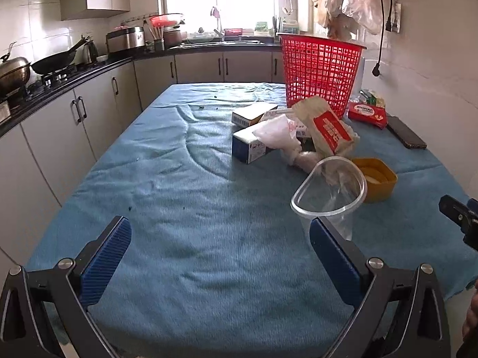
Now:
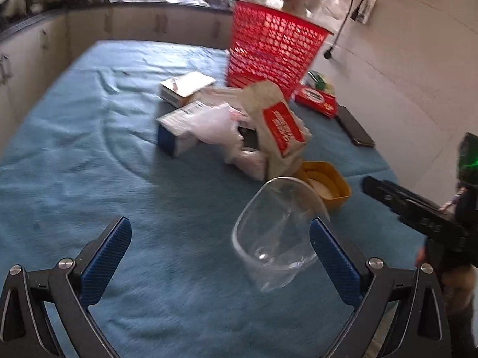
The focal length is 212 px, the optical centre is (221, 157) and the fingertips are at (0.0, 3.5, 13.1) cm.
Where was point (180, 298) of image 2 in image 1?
[247, 258]
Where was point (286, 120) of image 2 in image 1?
[334, 125]
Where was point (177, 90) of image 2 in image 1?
[245, 115]
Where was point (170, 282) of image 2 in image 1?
[240, 246]
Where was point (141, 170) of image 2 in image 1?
[220, 172]
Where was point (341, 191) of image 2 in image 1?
[388, 179]
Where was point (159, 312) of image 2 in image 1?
[228, 268]
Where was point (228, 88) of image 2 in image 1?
[287, 109]
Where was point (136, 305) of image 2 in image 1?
[208, 262]
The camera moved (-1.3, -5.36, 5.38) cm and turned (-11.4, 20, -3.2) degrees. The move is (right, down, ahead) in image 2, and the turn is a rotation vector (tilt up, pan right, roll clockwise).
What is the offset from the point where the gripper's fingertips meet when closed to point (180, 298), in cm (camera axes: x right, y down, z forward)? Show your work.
In image 1: (247, 258)
Lens distortion: too large to triangulate
Depth ≈ 13.5 cm
Right of the camera ≈ -3.1 cm
Down from the camera ≈ 11.0 cm
Offset = (right, down, depth) - fingertips = (-3.1, 11.0, 13.5) - (0.0, 3.5, 13.1) = (-3.1, 7.5, 0.4) cm
Between the fingers? no
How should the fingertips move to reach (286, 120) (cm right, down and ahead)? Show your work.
In image 1: (334, 125)
Lens distortion: too large to triangulate
Depth ≈ 24.8 cm
Right of the camera ≈ 8.0 cm
Down from the camera ≈ -4.5 cm
Offset = (right, down, depth) - fingertips = (8.0, -4.5, 24.8) - (0.0, 3.5, 13.1) = (8.0, -8.0, 11.7) cm
Between the fingers? no
